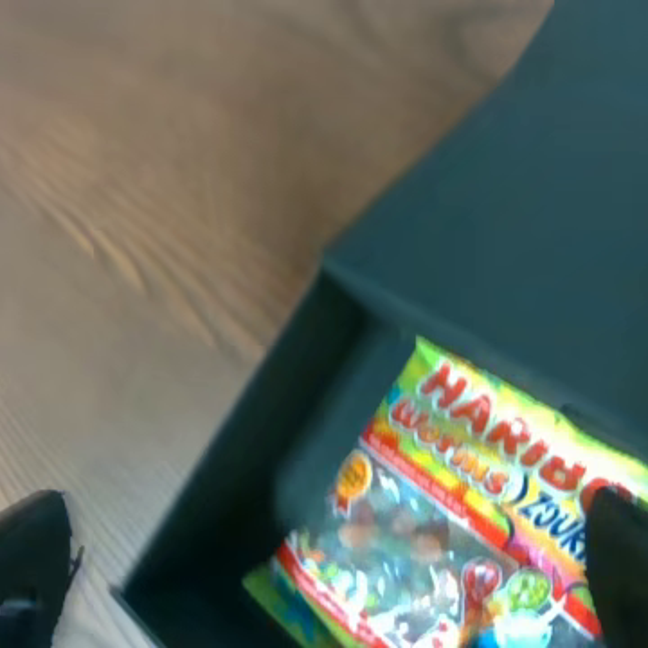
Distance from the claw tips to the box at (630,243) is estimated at 214 millimeters.
